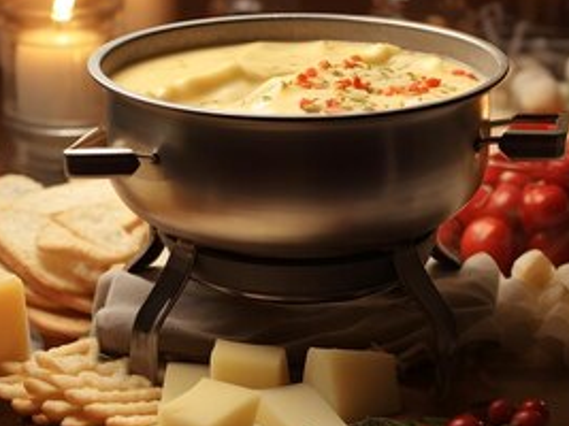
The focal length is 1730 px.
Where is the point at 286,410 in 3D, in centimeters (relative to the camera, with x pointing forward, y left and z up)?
(164, 0, -19)

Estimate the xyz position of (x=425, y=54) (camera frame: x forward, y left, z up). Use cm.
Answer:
(192, -16, 18)

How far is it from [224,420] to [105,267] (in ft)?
1.26

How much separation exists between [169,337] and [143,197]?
165 mm

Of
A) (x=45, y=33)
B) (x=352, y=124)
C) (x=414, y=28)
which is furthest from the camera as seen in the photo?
(x=45, y=33)

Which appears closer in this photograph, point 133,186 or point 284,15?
point 133,186

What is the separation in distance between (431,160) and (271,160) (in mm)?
158

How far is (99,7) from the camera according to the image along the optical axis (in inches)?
95.0

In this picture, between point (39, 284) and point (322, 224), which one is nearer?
point (322, 224)

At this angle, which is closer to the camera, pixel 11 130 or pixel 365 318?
pixel 365 318

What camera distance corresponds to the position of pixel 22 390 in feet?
5.55

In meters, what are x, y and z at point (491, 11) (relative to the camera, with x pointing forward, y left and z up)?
(2.79, -0.33, 0.33)

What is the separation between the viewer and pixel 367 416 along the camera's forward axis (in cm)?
169

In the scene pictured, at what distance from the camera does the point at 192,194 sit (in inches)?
64.2

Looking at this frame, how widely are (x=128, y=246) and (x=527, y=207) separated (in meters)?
0.48

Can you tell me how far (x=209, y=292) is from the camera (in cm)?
180

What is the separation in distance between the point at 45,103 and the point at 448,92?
80cm

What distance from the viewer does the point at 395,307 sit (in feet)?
5.83

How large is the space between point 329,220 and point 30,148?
89cm

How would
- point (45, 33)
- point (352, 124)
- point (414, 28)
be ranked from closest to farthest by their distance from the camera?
point (352, 124) < point (414, 28) < point (45, 33)

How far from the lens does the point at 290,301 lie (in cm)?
172

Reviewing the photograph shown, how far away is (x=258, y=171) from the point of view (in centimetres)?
159

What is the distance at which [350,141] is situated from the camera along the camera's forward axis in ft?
5.21
